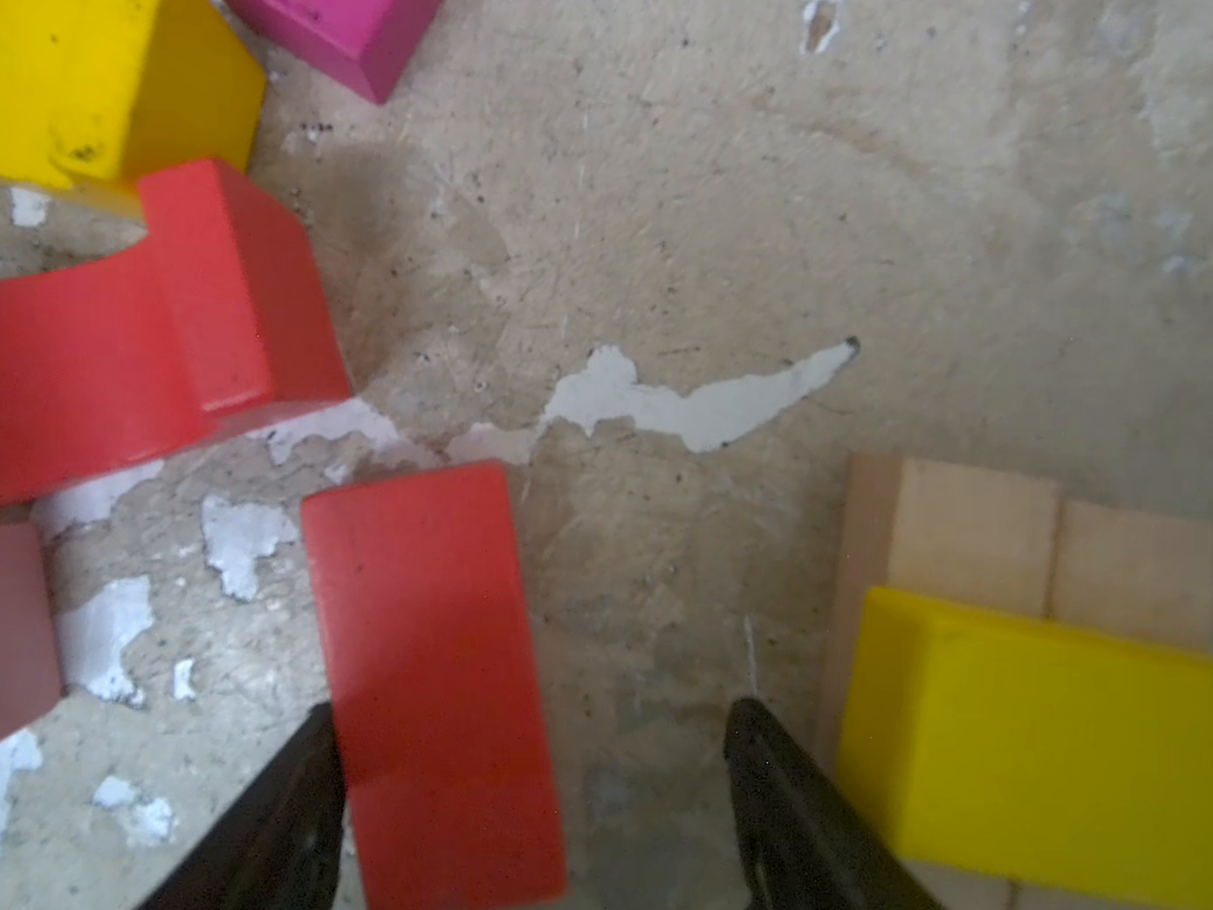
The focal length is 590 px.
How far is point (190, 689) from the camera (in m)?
0.10
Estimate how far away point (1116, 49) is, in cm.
10.3
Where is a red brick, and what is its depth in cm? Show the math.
Position in the image: (434, 689)
Edges: (333, 713), (538, 680)
Apparent span = √((538 - 333)² + (713 - 680)²) = 208 px
True span ≈ 2.9 cm
Distance from the camera = focal length · true span / apparent span = 590 · 2.9 / 208 = 8.2 cm
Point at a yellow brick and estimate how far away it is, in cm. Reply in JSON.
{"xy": [1097, 752], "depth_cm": 7.1}
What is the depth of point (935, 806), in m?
0.07
